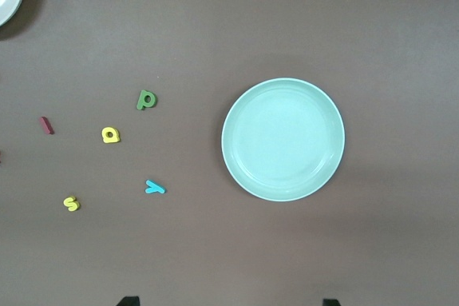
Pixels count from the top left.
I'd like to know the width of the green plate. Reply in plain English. The green plate is roughly 19.9cm across.
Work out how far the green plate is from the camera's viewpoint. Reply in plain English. From where the picture was taken, the green plate is about 51.6cm away.
